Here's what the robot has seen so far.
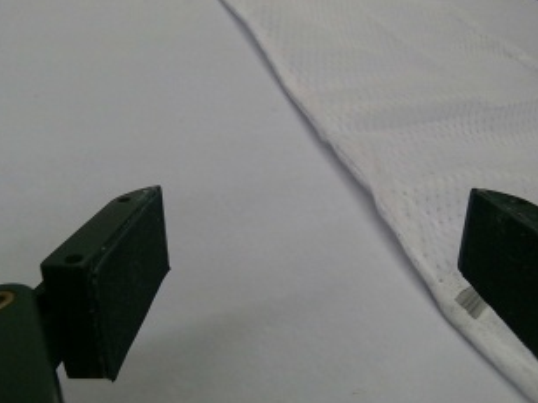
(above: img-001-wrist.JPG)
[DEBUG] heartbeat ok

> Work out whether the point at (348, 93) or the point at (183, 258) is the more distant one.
The point at (348, 93)
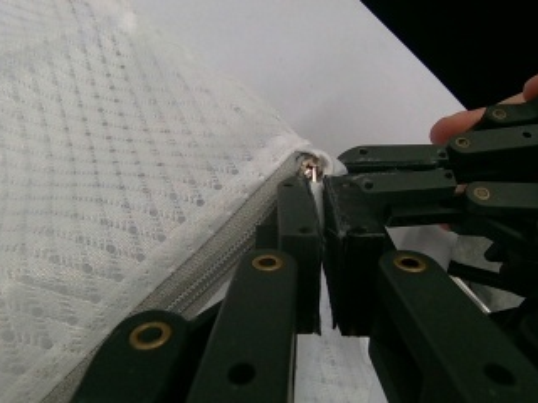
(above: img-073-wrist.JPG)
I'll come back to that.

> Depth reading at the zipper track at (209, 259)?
10.4 centimeters
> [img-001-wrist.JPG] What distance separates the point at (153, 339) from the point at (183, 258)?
3.7 centimeters
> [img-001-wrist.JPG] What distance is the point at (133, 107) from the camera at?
22.4 centimeters
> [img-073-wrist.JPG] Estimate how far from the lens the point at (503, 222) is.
11.8 centimeters
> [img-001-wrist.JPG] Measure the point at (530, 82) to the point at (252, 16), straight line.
27.2 centimeters
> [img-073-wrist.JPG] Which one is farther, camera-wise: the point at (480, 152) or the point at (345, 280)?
The point at (480, 152)
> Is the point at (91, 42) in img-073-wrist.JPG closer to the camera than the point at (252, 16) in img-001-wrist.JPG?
Yes
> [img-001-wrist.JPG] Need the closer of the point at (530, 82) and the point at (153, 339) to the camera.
The point at (153, 339)
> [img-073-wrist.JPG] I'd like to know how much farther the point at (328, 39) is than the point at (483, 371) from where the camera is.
21.5 centimeters
